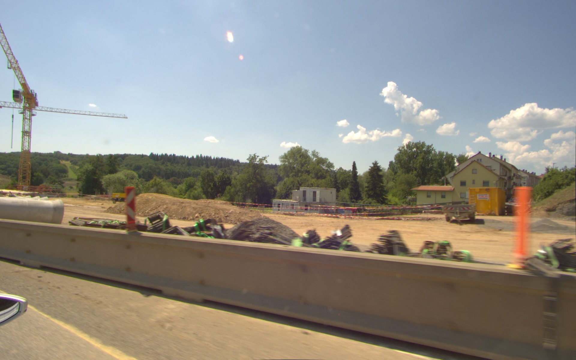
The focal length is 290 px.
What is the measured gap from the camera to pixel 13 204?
13.1 metres

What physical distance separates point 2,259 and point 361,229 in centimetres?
1552

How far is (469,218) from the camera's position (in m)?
19.4

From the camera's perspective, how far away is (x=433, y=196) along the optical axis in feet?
243

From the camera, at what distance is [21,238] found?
5.92 m

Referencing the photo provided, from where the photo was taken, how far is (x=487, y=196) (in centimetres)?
2845

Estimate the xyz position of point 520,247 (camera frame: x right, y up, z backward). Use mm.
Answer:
(9029, -2333, -11459)

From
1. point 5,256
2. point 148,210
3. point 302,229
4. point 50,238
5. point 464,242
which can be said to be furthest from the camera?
point 148,210

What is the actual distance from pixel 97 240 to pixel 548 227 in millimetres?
20000

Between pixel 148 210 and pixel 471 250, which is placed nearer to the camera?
pixel 471 250

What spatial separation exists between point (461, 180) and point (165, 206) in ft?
226

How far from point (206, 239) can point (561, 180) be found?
69.9m

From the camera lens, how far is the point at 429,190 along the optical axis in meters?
73.7

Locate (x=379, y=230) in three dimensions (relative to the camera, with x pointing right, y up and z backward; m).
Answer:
(5.24, -2.51, -17.01)

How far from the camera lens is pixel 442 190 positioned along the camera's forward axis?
7164cm

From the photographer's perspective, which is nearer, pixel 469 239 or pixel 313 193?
pixel 469 239

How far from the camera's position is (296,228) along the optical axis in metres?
18.2

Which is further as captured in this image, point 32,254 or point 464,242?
point 464,242

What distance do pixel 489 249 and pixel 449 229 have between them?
18.9 ft

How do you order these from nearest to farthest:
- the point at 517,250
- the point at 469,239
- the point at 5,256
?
the point at 5,256 < the point at 517,250 < the point at 469,239

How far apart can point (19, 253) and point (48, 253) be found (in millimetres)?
966

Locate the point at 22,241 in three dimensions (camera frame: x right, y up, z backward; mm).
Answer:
(-5468, -1100, -6070)

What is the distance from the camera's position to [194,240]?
8.40 meters
